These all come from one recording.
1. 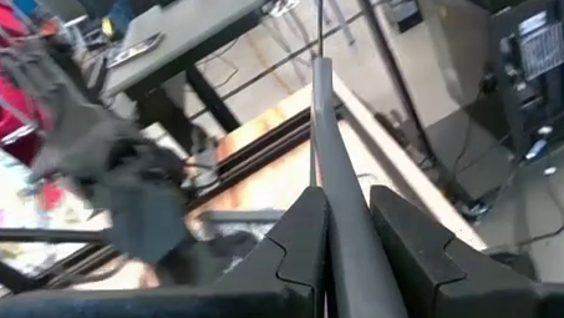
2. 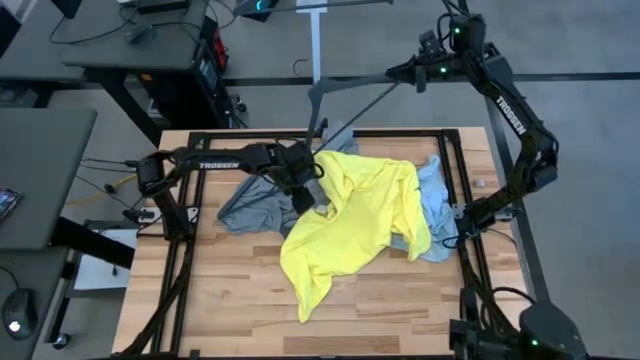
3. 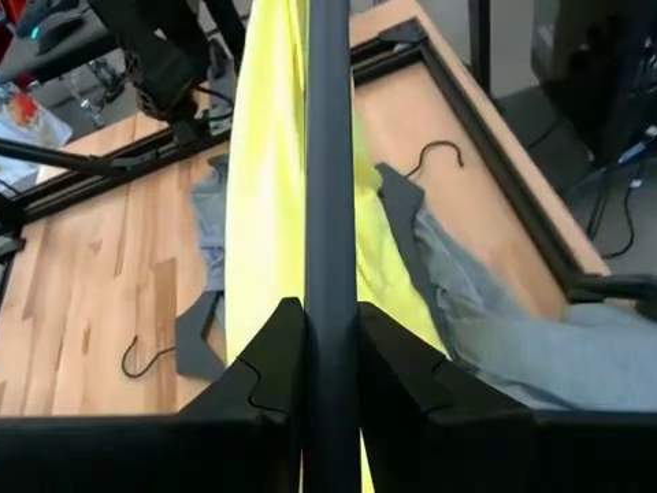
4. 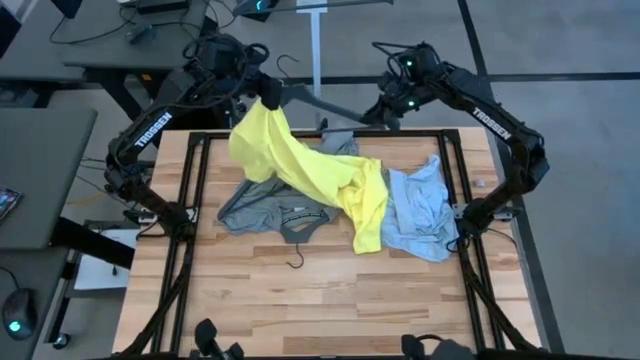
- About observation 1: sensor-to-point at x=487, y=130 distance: 138 cm
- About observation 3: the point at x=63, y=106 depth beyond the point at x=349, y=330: 231 cm
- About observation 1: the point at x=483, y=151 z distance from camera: 137 cm
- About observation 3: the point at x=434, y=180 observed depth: 53 cm
